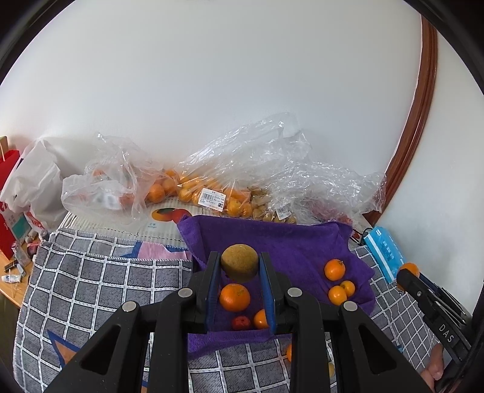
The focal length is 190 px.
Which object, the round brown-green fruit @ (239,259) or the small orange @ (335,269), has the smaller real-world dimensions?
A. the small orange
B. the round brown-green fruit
B
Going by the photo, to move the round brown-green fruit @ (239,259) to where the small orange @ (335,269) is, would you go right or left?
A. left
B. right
B
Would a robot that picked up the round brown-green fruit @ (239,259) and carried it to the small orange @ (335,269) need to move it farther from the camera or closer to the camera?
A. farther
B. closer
A
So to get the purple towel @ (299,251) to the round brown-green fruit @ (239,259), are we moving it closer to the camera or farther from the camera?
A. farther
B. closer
B
